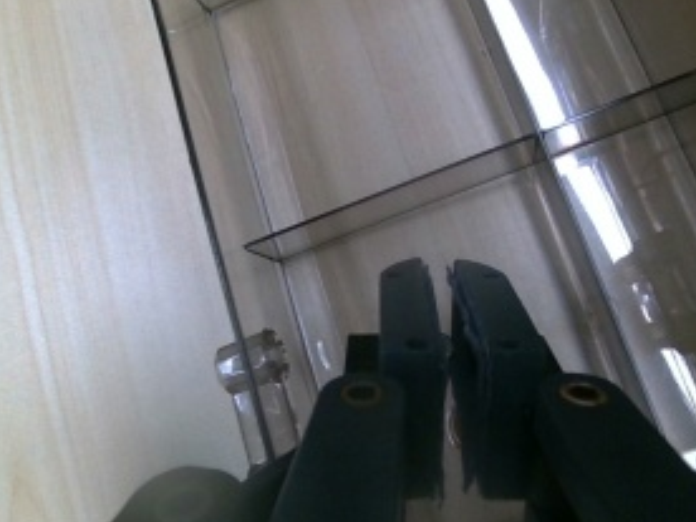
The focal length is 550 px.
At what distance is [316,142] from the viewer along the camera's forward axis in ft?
0.45

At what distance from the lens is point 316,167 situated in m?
0.14

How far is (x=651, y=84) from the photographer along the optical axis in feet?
0.38

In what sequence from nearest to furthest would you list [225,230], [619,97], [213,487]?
[213,487]
[619,97]
[225,230]

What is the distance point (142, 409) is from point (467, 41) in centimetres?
11.9

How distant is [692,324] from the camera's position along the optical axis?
4.17 inches

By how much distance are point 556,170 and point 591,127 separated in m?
0.01

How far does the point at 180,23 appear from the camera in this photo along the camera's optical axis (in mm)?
154

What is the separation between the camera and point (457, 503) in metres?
0.11

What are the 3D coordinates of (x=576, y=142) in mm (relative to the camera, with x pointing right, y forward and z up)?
(51, 118, 26)

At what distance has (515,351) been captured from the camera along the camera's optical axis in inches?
2.80

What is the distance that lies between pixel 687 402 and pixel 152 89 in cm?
15.0

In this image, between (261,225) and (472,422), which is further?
(261,225)

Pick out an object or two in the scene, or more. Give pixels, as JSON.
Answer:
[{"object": "clear knob", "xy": [258, 387]}]

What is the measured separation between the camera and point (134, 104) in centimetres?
15.4

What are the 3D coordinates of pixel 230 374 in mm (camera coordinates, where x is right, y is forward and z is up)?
(-23, 112, -23)

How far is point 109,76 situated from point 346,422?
13.4 cm

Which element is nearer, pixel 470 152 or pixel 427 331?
pixel 427 331
